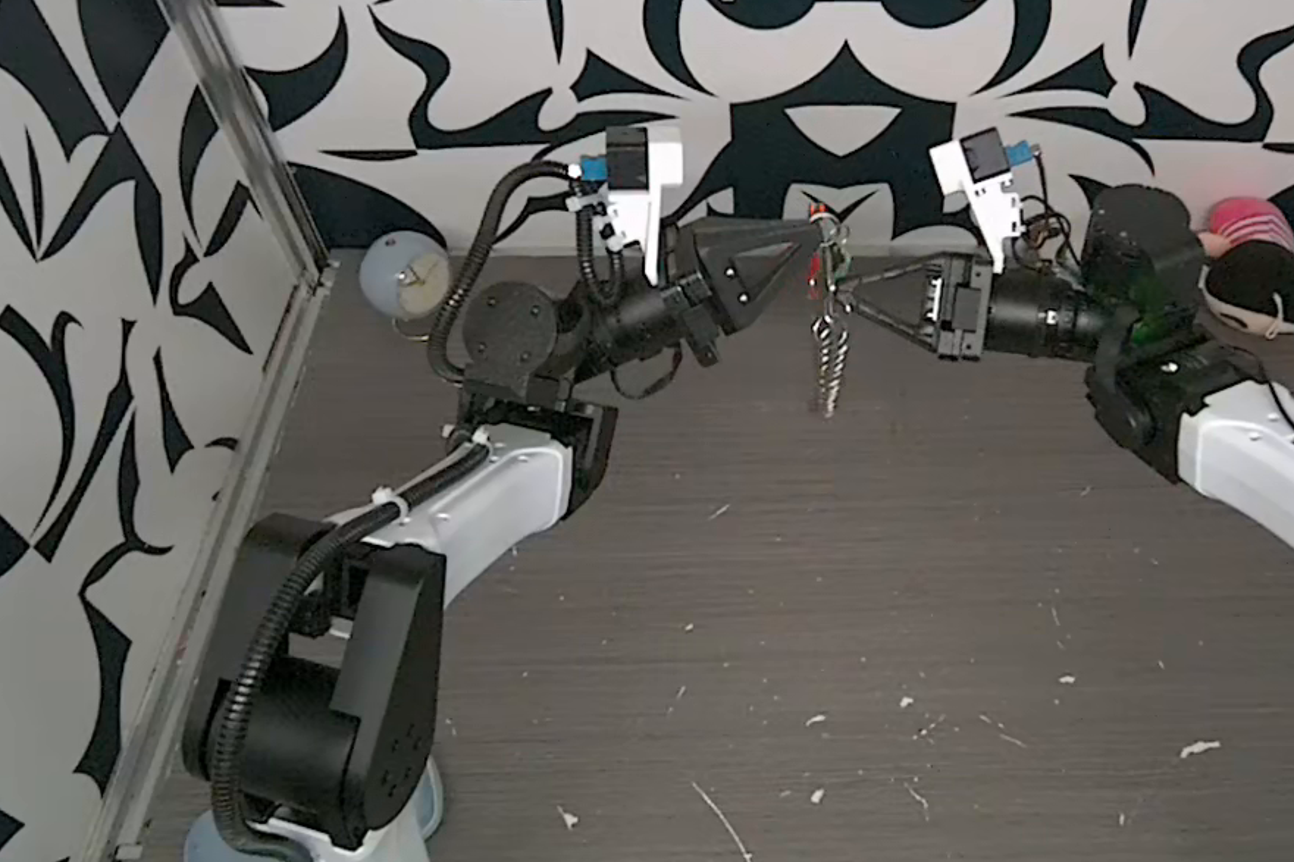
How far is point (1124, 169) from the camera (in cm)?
121.6
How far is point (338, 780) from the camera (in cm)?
48.4
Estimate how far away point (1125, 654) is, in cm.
93.8
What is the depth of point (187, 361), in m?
1.012
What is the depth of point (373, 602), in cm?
49.7
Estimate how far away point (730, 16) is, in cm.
107.3
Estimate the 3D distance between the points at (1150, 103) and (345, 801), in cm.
99.2
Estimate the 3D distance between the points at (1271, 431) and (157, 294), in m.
0.930
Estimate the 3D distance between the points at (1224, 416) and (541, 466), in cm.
39.5
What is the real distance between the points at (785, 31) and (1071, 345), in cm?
51.9
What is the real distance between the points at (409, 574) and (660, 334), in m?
0.260
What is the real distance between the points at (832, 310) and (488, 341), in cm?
21.5
